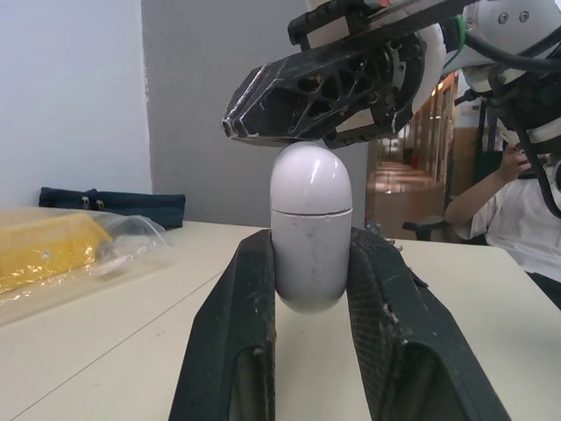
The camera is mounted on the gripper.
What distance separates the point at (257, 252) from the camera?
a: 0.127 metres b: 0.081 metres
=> b: 0.081 metres
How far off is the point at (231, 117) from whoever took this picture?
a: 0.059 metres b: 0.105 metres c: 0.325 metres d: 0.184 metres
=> b: 0.105 metres
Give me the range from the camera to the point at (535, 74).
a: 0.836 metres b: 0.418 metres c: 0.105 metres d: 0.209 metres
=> d: 0.209 metres
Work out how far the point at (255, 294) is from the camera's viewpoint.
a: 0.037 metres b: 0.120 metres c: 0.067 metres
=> c: 0.067 metres
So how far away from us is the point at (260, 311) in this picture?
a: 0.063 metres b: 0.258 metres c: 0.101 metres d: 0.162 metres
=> a: 0.063 metres
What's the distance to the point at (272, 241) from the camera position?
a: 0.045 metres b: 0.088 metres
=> b: 0.088 metres
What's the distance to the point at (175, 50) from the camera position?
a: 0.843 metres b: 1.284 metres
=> a: 0.843 metres
